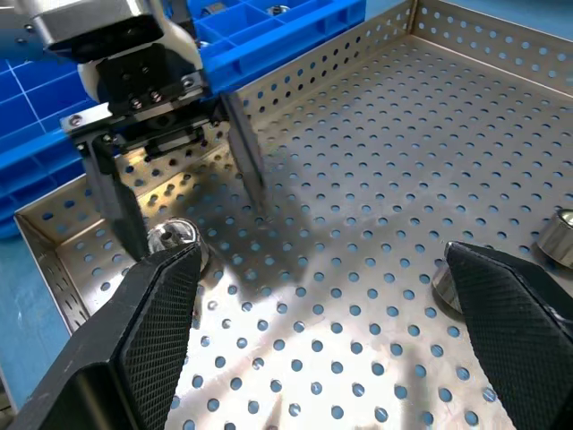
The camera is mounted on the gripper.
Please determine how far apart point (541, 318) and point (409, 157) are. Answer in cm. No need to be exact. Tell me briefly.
A straight line from point (541, 318) to point (409, 157) would be 22 cm long.
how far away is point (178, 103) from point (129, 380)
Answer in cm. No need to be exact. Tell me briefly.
A string stretched from point (129, 380) to point (178, 103) would measure 15 cm.
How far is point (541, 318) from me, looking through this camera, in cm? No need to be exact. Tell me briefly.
The distance between the lens and point (541, 318) is 6 cm.
